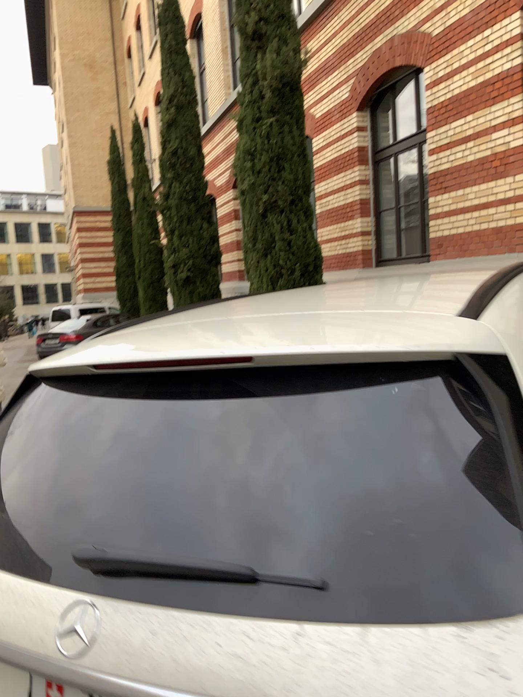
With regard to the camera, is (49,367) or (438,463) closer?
(438,463)

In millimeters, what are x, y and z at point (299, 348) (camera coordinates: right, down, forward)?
(65, 13, 957)

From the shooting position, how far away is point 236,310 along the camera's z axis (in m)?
1.41

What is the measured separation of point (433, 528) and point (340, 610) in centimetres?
16

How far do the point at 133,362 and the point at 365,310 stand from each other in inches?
18.1

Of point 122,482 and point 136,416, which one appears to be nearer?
point 122,482

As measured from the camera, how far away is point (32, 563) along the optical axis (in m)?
0.98

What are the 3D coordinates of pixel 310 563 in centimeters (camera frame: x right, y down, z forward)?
(7, 30, 78)

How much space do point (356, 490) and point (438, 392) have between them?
0.69 feet

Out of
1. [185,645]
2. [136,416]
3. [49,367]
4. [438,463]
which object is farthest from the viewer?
[49,367]

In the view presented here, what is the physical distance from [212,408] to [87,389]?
0.36 metres

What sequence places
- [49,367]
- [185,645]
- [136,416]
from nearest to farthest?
[185,645]
[136,416]
[49,367]

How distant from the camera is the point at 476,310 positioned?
1.14 m

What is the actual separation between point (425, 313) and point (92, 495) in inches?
27.1

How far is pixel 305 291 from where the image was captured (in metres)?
1.58

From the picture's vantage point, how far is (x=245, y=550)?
2.70 ft

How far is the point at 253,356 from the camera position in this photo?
3.20ft

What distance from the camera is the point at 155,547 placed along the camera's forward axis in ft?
2.86

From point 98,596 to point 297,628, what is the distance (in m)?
0.32

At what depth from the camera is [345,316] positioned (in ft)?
3.69

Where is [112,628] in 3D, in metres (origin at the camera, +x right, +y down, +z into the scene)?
(-0.21, 0.41, 0.83)

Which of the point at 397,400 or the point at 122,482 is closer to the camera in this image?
the point at 397,400

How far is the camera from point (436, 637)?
70cm
